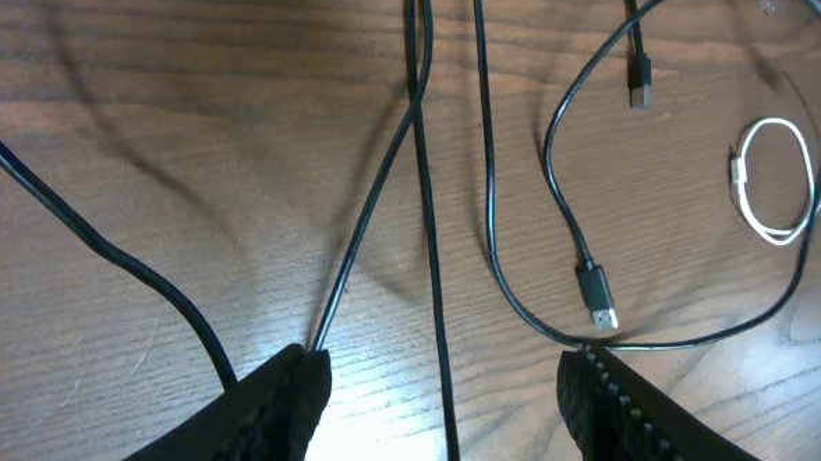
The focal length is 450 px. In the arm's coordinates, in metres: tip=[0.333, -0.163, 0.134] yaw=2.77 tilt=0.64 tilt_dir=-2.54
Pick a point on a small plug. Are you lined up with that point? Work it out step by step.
Small plug: at (590, 273)
Where the gripper would land if it went straight down: (336, 292)
Error right in the picture ≈ 0.152 m
Error up in the picture ≈ 0.008 m
Picture right, in the arm's axes = (cos(yaw), sin(yaw)) = (cos(2.77), sin(2.77)) = (-0.932, 0.363)
Picture up, in the arm's axes = (-sin(yaw), cos(yaw)) = (-0.363, -0.932)
Move = error right × picture right + error up × picture up = 0.152 × (-0.932, 0.363) + 0.008 × (-0.363, -0.932) = (-0.145, 0.048) m
New position = tip + move = (0.333, -0.163) + (-0.145, 0.048) = (0.188, -0.115) m
Length of the move = √((-0.145)² + 0.048²) = 0.153 m
Lined up (within 0.02 m)? 0.153 ≥ 0.02, so no
